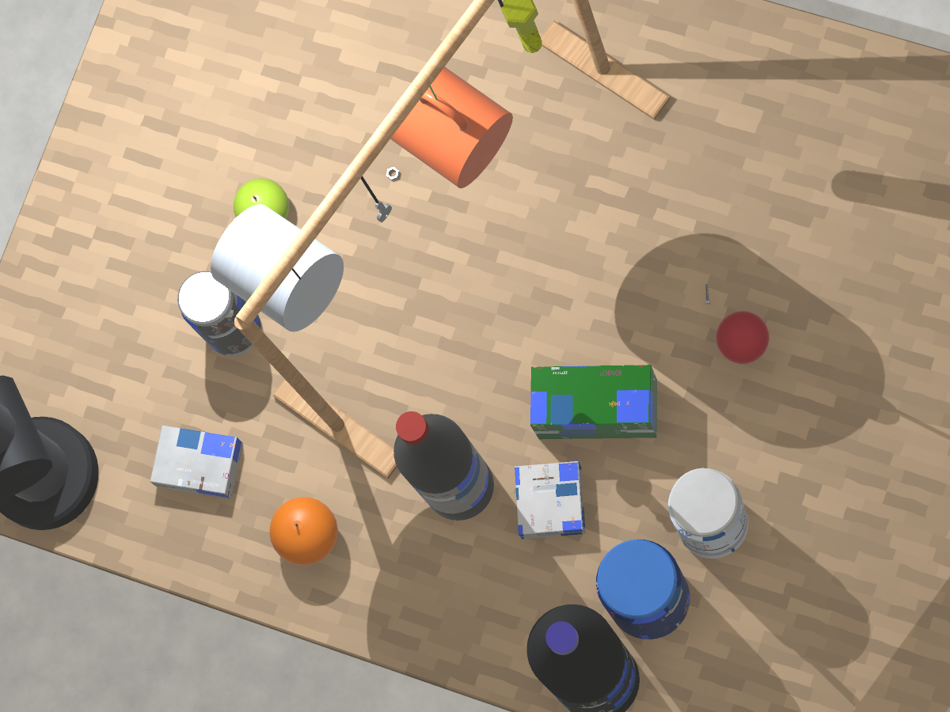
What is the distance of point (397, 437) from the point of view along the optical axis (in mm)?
3042

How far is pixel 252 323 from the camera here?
281.5 cm

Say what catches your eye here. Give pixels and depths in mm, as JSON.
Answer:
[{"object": "ball", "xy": [742, 337], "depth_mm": 3153}, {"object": "jar", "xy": [213, 312], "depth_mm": 3162}]

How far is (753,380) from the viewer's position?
319.8 cm

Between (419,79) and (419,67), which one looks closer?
(419,79)

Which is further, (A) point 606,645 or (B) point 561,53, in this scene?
(B) point 561,53

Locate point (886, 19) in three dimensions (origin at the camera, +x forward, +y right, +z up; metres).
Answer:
(4.033, 0.555, 0.455)

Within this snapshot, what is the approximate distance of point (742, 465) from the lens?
317.8 centimetres

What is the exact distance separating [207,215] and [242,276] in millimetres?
450

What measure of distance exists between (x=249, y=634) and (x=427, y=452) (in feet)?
3.45

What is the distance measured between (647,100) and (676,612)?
58.1 cm

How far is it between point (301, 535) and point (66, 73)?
125.0cm

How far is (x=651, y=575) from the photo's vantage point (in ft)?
9.94

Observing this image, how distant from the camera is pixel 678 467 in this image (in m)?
3.19

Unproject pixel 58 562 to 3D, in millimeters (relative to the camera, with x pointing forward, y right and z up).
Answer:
(4029, -562, -279)

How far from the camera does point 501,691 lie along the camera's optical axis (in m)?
3.16

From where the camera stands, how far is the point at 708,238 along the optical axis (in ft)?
10.64

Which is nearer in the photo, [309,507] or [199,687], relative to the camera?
[309,507]
